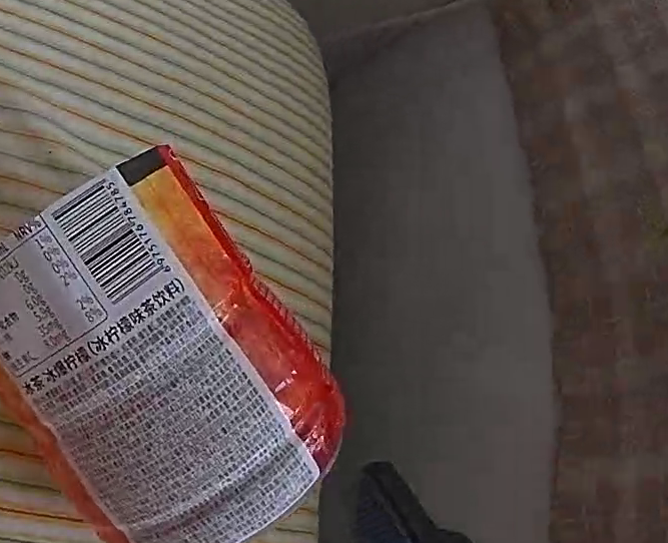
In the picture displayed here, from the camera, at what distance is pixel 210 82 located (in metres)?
0.26

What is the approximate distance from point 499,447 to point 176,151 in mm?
228

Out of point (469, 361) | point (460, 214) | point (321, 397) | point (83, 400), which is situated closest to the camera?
point (83, 400)

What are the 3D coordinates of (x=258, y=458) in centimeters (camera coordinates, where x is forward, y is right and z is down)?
(14.0, -1.7, 4.4)

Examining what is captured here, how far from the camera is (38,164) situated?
0.19 metres

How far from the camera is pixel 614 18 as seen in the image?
1.072 ft

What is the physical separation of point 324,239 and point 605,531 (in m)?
0.20

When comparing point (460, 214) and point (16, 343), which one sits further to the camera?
point (460, 214)

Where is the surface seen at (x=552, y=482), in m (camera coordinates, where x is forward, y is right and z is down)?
(0.297, 0.120, 0.104)

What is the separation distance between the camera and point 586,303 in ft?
1.02

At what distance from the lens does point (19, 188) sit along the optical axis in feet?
0.61

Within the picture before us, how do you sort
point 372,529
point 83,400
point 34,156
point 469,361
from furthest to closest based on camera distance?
point 469,361, point 34,156, point 83,400, point 372,529

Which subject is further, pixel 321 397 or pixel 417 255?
pixel 417 255

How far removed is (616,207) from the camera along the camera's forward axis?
0.31 m

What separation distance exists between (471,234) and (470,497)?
15.3 centimetres

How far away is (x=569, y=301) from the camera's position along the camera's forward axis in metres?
0.32

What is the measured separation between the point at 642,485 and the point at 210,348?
0.24 m

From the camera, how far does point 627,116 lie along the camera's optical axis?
31.3cm

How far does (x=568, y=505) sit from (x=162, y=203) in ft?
0.85

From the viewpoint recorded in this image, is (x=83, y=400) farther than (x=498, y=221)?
No

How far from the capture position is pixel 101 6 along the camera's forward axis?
23.1cm

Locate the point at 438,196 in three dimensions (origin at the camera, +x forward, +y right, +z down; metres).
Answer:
(0.401, 0.070, -0.048)

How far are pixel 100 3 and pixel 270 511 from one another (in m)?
0.21
